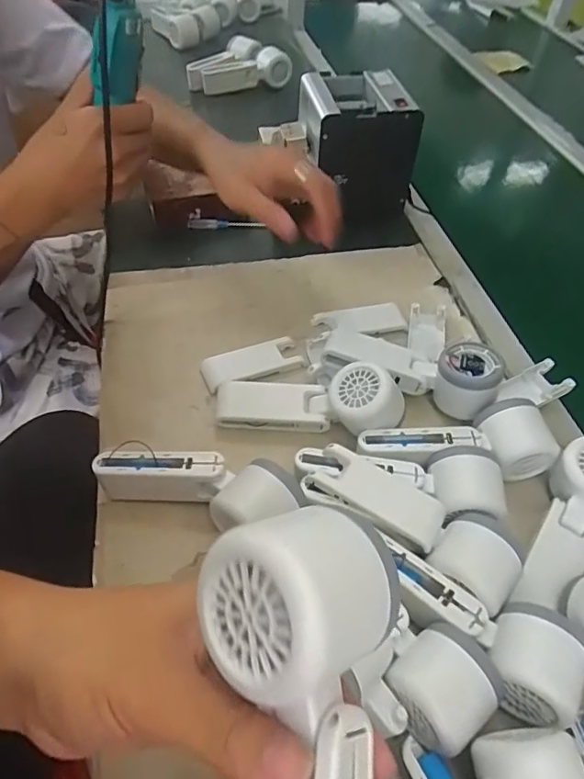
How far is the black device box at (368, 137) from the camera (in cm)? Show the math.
Edge pixels: (360, 72), (360, 221)
Actual size ≈ 19.8 cm
Size in pixels = 221 - 72 = 149 px
Focal length ≈ 520 px
Distance = focal length · actual size / size in pixels = 520 · 19.8 / 149 = 69.1 cm
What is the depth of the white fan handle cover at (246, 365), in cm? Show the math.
Edge pixels: (202, 377), (294, 347)
Actual size ≈ 9.9 cm
Size in pixels = √((294 - 202)² + (377 - 347)²) = 97 px
Distance = focal length · actual size / size in pixels = 520 · 9.9 / 97 = 53.1 cm
